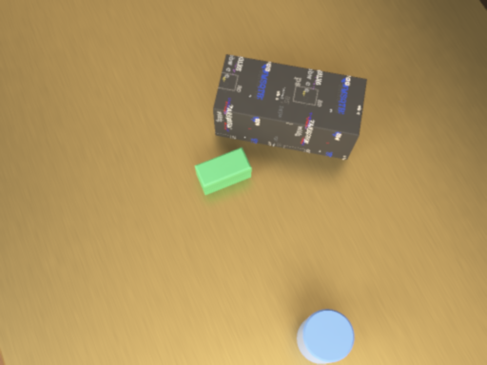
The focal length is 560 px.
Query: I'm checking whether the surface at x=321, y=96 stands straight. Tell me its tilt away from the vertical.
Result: about 90°
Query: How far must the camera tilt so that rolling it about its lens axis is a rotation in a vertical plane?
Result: about 71°
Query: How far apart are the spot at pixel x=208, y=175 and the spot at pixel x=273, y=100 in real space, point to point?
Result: about 3.5 inches
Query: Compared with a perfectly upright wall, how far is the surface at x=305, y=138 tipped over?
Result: about 0°
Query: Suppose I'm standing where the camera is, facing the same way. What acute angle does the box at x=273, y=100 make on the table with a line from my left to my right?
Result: about 11°
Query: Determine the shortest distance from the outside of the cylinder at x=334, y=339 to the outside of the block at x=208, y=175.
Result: about 5.5 inches
